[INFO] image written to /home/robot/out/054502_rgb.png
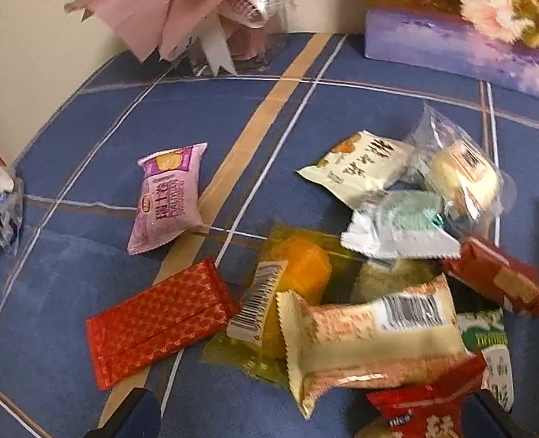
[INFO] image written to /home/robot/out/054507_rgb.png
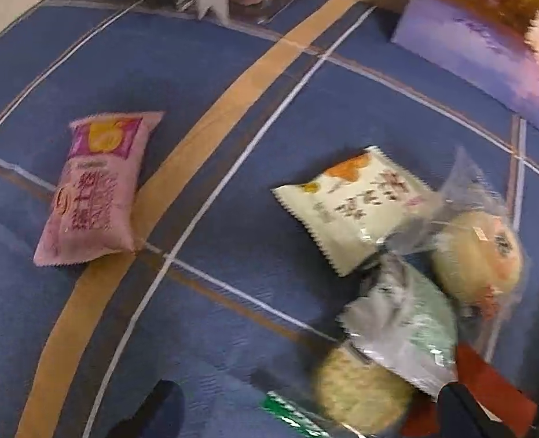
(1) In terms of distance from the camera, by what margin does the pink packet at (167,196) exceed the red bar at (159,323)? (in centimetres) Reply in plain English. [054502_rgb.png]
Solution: The pink packet at (167,196) is farther from the camera than the red bar at (159,323) by 7.6 cm.
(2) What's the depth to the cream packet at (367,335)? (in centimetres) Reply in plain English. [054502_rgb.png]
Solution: The camera sees the cream packet at (367,335) at a depth of 15.6 cm.
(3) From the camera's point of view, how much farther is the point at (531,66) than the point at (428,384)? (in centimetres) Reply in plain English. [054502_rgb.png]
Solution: How much farther the point at (531,66) is than the point at (428,384) from the camera: 13.9 cm.
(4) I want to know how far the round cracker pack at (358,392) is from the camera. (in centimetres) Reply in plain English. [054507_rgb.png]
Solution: The round cracker pack at (358,392) lies at roughly 14.7 cm from the camera.
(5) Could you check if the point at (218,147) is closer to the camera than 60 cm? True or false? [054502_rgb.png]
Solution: true
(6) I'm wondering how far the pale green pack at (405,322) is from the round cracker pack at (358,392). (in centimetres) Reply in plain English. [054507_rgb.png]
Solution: A straight line from the round cracker pack at (358,392) to the pale green pack at (405,322) would be 4.2 cm long.
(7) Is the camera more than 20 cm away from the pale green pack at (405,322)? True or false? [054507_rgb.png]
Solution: false
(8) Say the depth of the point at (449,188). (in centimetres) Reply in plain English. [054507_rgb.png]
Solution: The distance between the camera and the point at (449,188) comes out to 17.9 cm.
